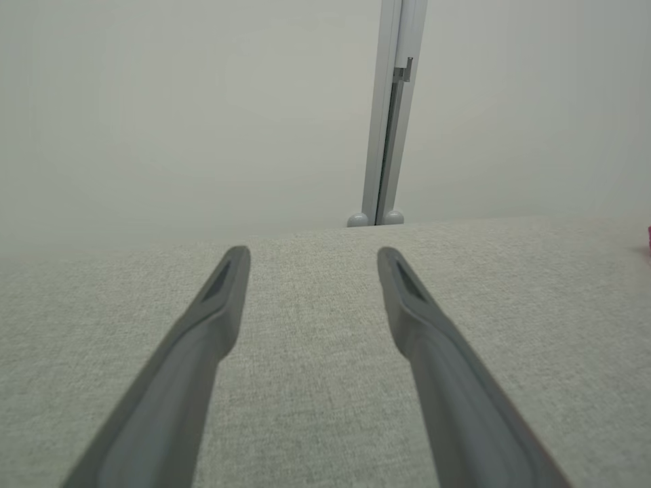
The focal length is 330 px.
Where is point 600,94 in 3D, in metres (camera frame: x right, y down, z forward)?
(0.496, -0.270, 0.575)

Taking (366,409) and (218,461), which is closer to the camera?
(218,461)

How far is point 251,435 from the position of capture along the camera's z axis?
0.132m

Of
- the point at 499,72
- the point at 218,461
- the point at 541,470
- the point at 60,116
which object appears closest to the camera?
the point at 541,470

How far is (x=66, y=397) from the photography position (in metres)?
0.144

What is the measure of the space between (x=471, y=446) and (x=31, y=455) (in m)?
0.161

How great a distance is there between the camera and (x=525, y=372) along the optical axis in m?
0.161

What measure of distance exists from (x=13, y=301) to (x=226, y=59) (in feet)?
1.271

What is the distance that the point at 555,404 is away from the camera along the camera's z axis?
14.6 centimetres

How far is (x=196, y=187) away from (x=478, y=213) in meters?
0.533

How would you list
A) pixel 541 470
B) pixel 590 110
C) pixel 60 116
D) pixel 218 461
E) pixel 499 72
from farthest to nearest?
pixel 590 110, pixel 499 72, pixel 60 116, pixel 218 461, pixel 541 470

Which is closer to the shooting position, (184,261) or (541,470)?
(541,470)

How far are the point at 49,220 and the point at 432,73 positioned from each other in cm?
65.4

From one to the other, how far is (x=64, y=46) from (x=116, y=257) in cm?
35.2

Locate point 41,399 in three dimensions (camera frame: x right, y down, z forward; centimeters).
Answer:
(-12.7, 7.0, 14.3)

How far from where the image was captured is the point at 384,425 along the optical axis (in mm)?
137

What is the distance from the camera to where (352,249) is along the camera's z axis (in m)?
0.269

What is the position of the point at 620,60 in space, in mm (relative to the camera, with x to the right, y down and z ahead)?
(516, -321, 548)

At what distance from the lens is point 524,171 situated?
630mm

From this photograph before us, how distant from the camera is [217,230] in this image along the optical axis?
0.573m

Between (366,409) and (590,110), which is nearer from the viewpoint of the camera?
(366,409)

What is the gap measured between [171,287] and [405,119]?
46.5 cm

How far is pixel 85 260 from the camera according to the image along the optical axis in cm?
25.5
